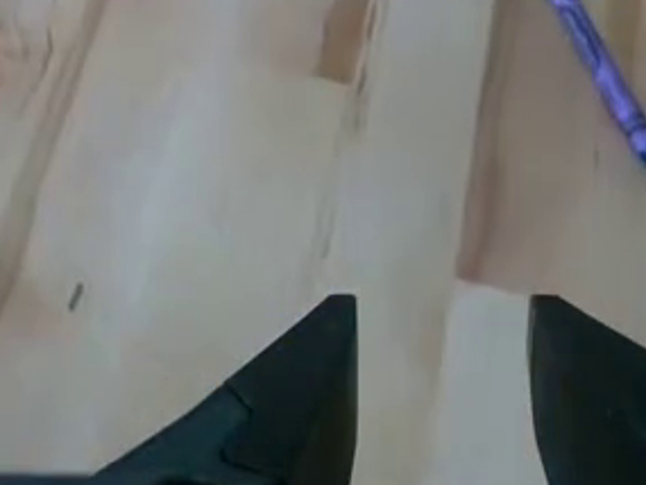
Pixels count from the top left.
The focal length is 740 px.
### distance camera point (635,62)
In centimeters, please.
Maybe 26.1 cm.

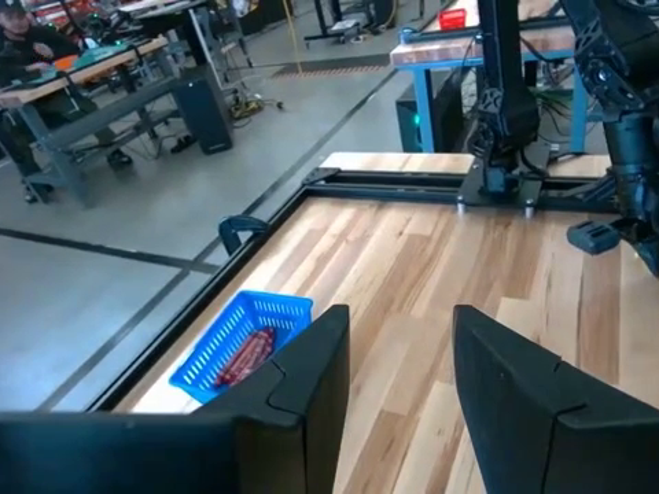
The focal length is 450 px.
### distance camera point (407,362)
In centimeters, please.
Maybe 50.4 cm.

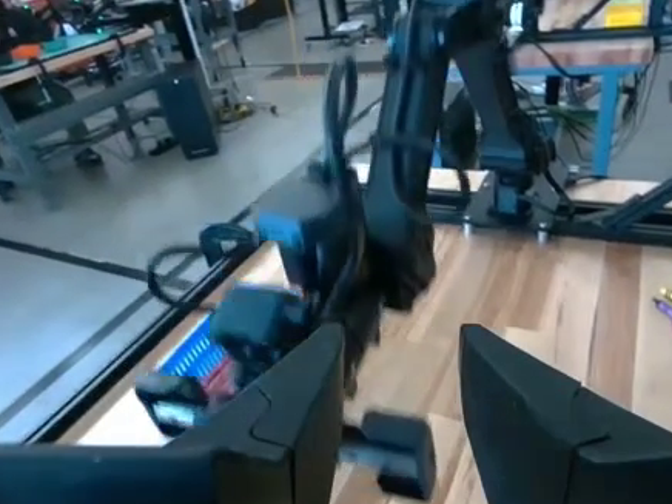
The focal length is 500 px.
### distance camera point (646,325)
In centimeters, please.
Maybe 52.4 cm.

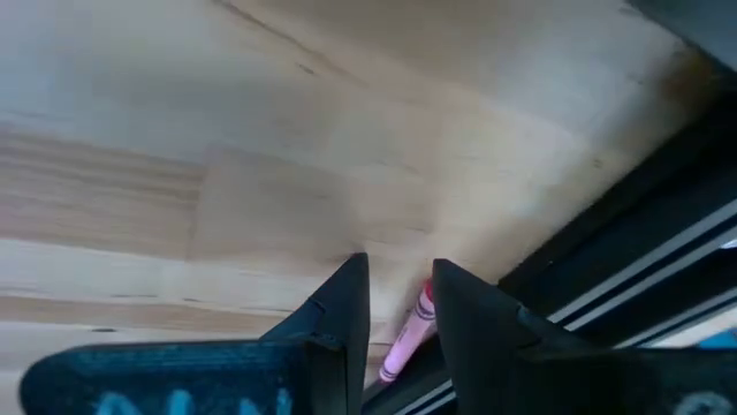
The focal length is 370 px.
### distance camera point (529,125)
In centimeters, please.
Maybe 8.3 cm.

